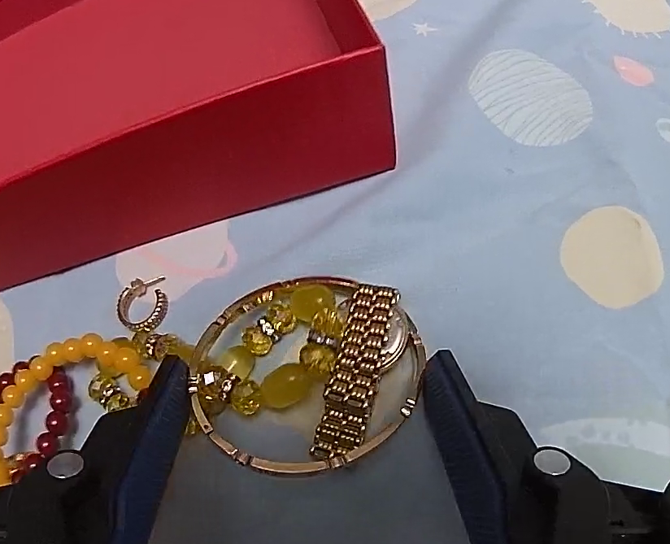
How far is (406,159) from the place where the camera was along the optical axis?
6.46 inches

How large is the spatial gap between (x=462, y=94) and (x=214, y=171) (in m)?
0.094

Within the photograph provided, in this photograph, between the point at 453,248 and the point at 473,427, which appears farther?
the point at 453,248

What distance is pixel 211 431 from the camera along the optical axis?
12.7 cm

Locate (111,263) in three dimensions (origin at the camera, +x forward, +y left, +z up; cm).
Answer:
(16.6, 7.9, 0.2)

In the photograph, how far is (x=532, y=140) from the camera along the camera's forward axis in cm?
16.1

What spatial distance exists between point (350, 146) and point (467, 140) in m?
0.043

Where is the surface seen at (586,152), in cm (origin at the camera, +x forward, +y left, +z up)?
(15.5, -8.7, 4.0)

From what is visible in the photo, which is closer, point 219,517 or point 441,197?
point 219,517

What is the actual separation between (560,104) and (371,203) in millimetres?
83

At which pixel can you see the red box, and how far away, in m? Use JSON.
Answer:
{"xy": [141, 84], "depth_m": 0.215}

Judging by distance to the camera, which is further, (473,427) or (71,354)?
(71,354)

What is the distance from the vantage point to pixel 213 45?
8.66 inches

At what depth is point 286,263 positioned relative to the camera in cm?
15.4

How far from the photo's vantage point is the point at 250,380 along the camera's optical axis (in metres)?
0.133

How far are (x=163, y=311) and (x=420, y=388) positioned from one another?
0.082 meters

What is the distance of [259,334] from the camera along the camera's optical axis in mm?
137

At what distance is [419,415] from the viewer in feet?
0.411

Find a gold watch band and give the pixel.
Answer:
(362, 369)
